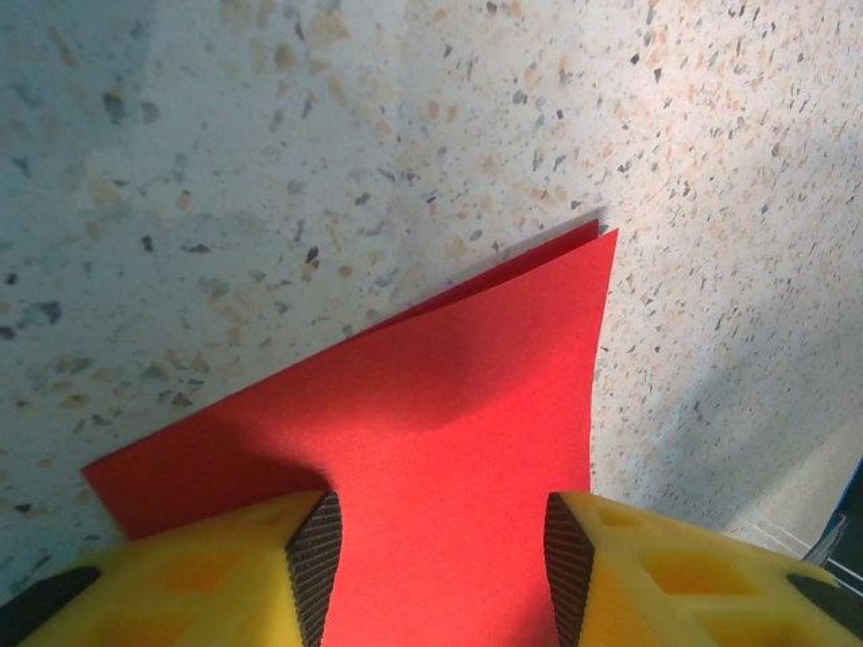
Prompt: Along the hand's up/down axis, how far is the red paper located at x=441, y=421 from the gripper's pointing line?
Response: up 1 cm

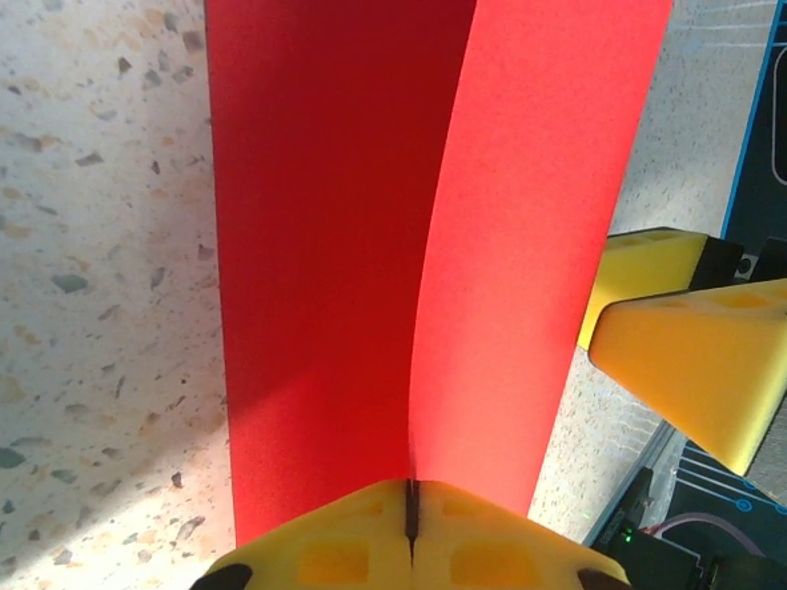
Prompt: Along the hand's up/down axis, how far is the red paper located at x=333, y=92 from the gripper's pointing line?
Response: up 7 cm

